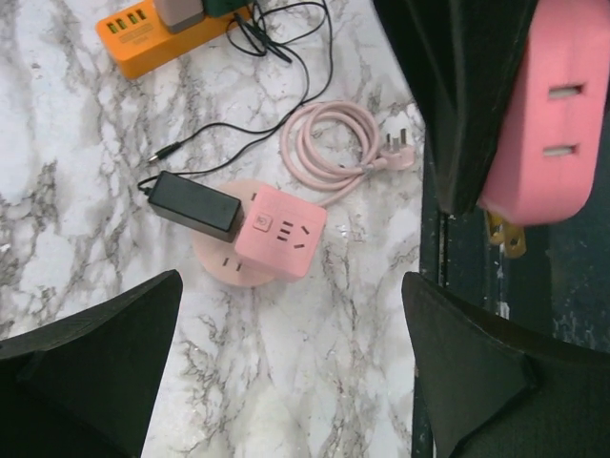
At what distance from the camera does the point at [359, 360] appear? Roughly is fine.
Around 0.37 m.
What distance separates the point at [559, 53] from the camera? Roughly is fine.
Around 0.08 m.
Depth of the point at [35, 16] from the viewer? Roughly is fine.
Around 0.38 m.
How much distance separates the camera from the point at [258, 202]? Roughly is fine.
Around 0.29 m.
